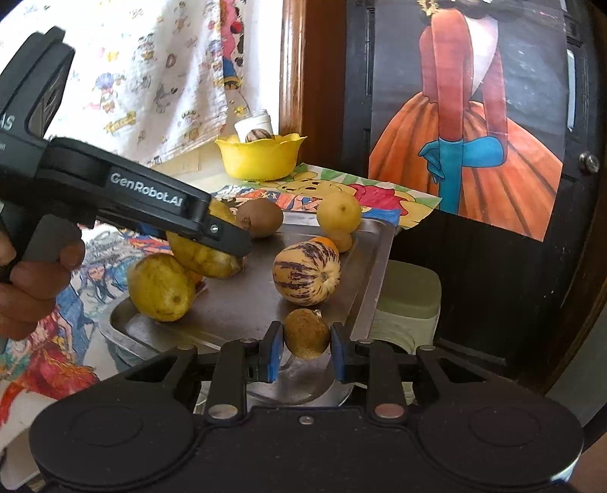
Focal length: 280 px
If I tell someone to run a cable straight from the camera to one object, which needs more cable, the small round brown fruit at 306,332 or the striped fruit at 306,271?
the striped fruit
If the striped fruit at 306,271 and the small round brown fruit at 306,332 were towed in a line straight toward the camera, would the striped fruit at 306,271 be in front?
no
